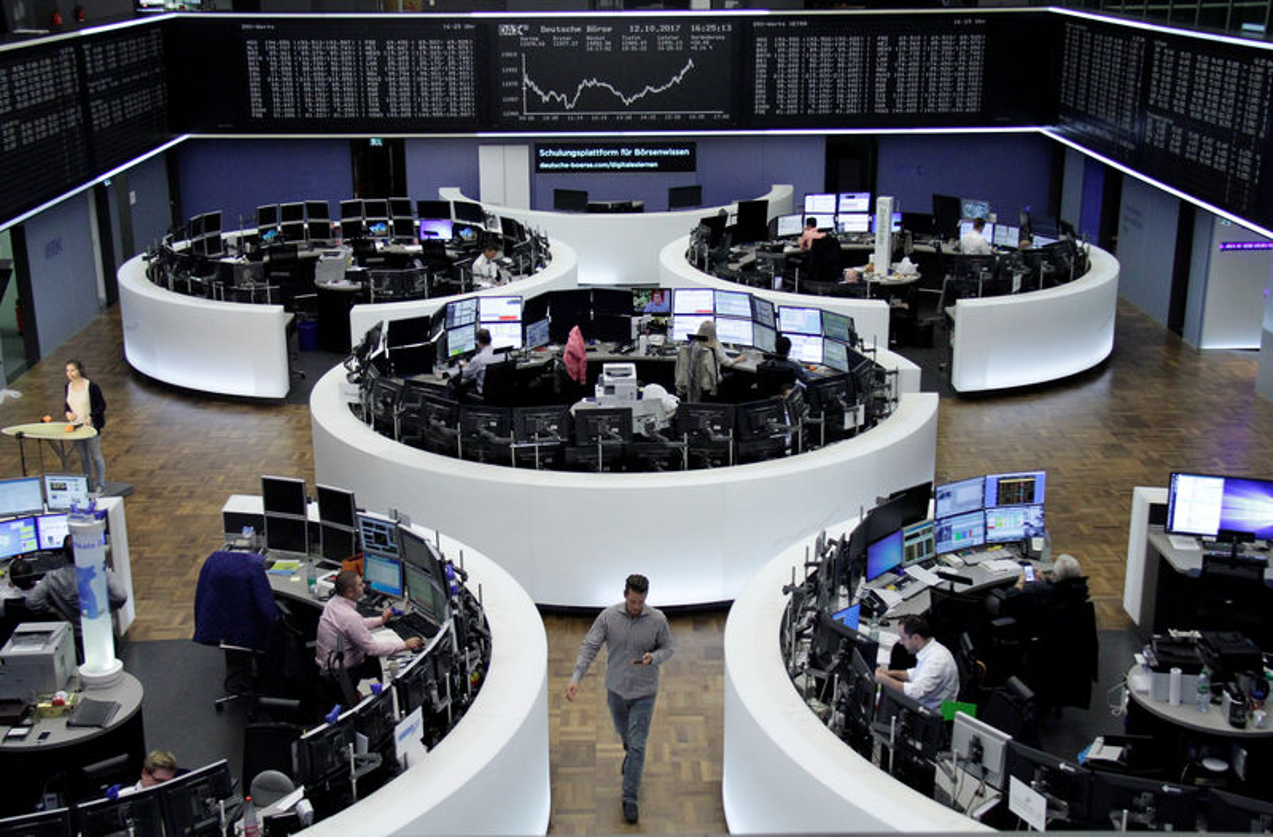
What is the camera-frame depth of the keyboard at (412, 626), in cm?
826.6
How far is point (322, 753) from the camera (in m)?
6.234
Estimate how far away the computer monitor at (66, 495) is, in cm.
943.8
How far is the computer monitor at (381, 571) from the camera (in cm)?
859.4
